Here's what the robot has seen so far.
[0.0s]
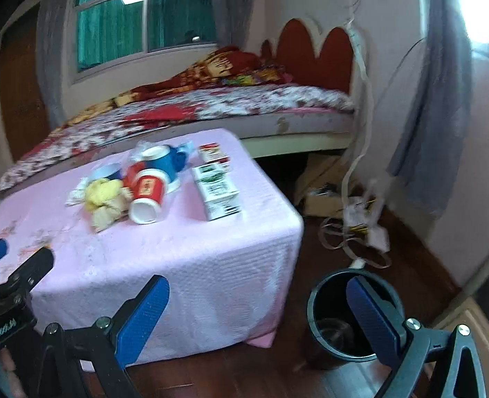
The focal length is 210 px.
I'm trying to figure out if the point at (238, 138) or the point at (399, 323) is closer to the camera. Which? point at (399, 323)
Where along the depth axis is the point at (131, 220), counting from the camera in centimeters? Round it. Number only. 35
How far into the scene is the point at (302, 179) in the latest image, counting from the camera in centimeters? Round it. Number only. 112
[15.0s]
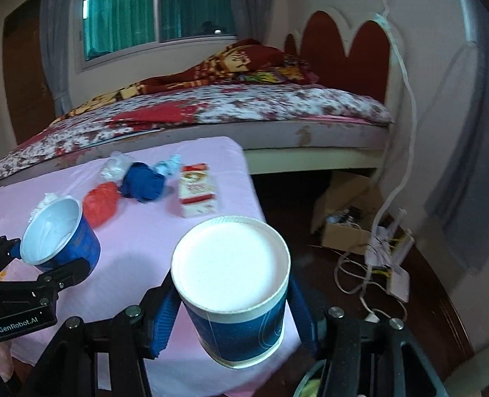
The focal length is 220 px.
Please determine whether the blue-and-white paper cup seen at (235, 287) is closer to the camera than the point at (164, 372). Yes.
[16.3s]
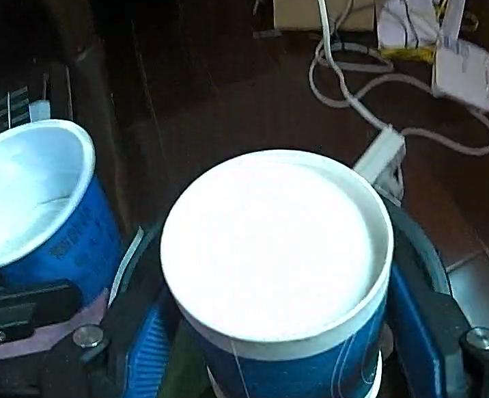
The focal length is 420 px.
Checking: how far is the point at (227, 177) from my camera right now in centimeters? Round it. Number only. 11
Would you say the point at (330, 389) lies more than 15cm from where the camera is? No.
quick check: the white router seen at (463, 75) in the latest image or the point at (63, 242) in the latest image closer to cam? point at (63, 242) in the latest image
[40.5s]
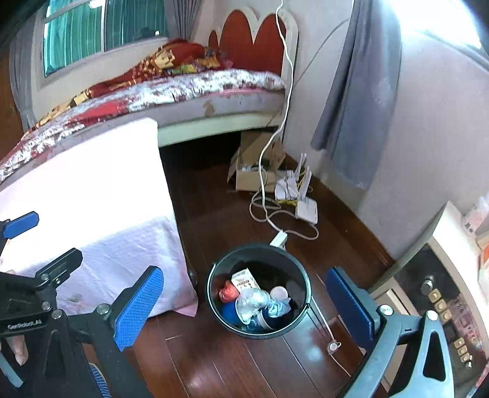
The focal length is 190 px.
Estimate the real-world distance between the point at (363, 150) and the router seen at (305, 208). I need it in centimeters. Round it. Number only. 42
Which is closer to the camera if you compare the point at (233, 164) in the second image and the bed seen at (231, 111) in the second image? point at (233, 164) in the second image
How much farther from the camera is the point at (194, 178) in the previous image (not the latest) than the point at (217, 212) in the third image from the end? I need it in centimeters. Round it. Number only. 32
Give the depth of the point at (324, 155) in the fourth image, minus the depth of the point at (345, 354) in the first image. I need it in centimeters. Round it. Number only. 62
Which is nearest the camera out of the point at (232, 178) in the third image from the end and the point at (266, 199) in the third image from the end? point at (232, 178) in the third image from the end
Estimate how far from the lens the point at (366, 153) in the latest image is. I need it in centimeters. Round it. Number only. 52
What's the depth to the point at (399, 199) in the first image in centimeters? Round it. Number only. 84
